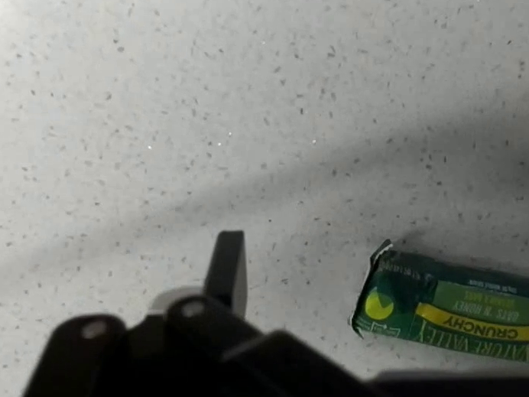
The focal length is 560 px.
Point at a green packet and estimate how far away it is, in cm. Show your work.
Location: (459, 308)
Edges: (473, 353), (491, 270)
Span in the image = sqrt((491 - 473)**2 + (353 - 270)**2) = 85 px
True span ~ 4.2 cm
Distance = focal length * true span / span in the image = 560 * 4.2 / 85 = 27.7 cm
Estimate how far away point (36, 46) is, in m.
0.265
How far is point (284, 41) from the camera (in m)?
0.261
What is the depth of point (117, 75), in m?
0.267
